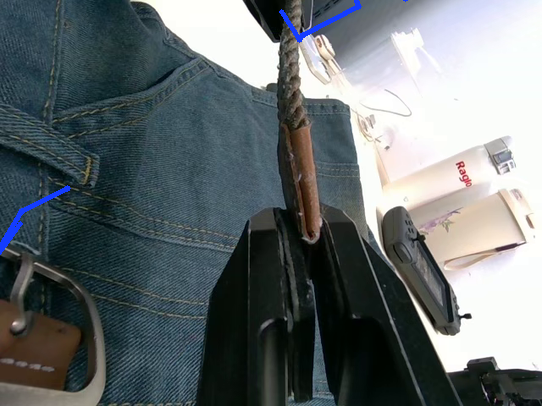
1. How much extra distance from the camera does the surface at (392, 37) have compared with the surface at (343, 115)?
approx. 9.5 inches
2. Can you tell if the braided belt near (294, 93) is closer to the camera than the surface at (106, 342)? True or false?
true
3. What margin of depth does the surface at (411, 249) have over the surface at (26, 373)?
approx. 15.1 inches
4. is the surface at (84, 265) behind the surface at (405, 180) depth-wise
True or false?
false
